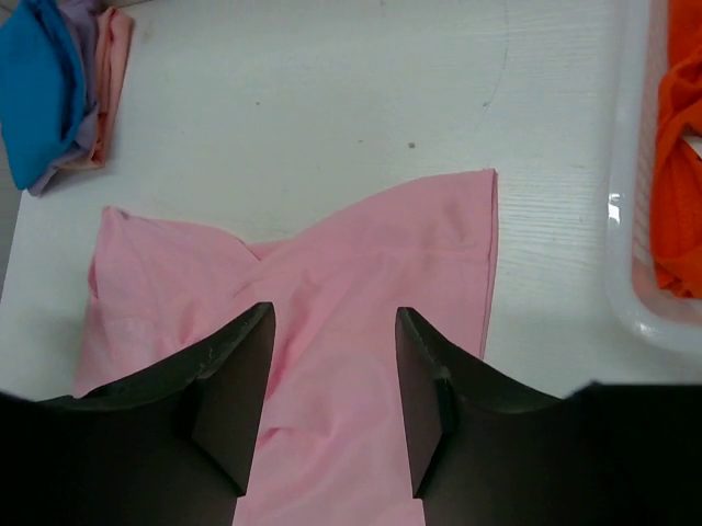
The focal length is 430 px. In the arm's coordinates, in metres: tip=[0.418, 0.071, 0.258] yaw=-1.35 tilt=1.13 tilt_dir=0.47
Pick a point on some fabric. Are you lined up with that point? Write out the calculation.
Fabric: pixel (415, 246)
Where the gripper would land if it went straight down: (477, 335)
Error right in the picture: about -0.052 m
Error up in the picture: about 0.081 m
Picture right, in the arm's axes = (cos(yaw), sin(yaw)) = (cos(-1.35), sin(-1.35)) = (0.219, -0.976)
Picture up, in the arm's axes = (-sin(yaw), cos(yaw)) = (0.976, 0.219)
Move = error right * picture right + error up * picture up = -0.052 * (0.219, -0.976) + 0.081 * (0.976, 0.219) = (0.068, 0.068) m
Goal = tip + move = (0.418, 0.071) + (0.068, 0.068) = (0.486, 0.139) m
Length of the move = sqrt(0.068^2 + 0.068^2) = 0.096 m
Lined up (within 0.02 m)? 0.096 >= 0.02, so no
